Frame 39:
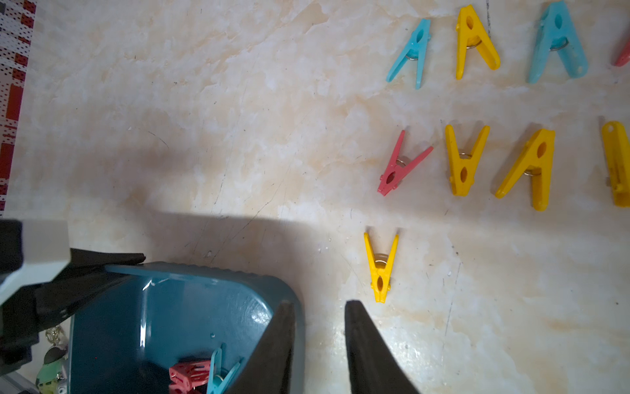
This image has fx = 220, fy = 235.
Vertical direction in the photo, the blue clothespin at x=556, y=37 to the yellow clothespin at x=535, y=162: down.
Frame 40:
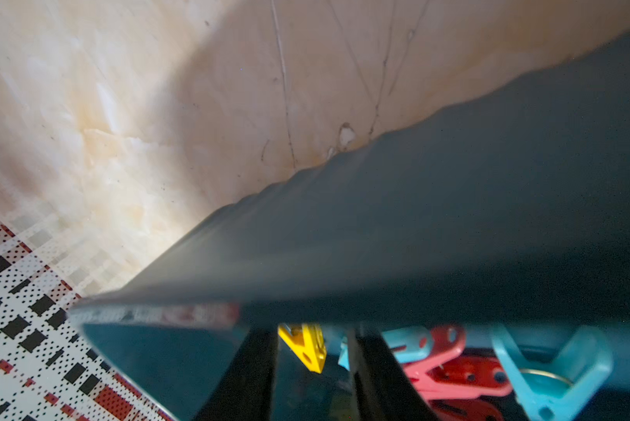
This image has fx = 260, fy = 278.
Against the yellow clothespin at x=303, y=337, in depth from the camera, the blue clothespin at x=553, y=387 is closer.
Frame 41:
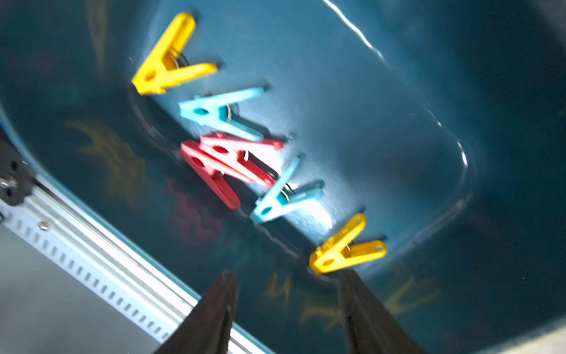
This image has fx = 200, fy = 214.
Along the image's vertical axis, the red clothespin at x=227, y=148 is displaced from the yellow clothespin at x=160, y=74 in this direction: down.
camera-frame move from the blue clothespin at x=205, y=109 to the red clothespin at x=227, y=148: 1.4 cm to the right, 2.3 cm down and 0.2 cm forward
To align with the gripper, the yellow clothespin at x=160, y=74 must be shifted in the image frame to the right.
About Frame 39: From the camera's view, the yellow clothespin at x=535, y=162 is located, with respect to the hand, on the right.
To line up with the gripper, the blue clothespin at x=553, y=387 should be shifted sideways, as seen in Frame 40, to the left.
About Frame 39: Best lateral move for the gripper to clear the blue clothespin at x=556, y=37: left.
